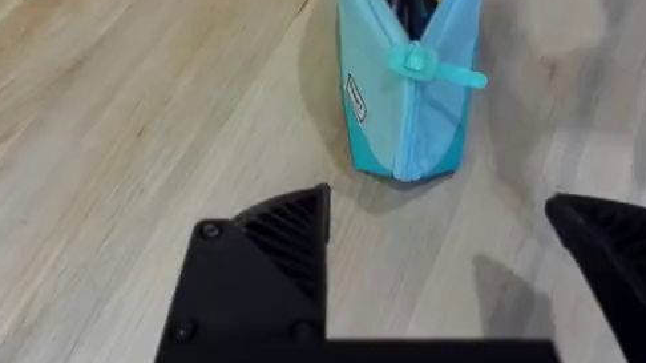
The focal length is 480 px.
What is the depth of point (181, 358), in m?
0.122
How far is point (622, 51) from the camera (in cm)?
39.9
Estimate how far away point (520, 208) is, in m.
0.340
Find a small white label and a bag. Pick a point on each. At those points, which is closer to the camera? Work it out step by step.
Small white label: pixel (359, 108), depth: about 33.4 cm
Bag: pixel (410, 80), depth: about 27.8 cm
Comparison: 27.8 < 33.4
Closer to the camera: bag
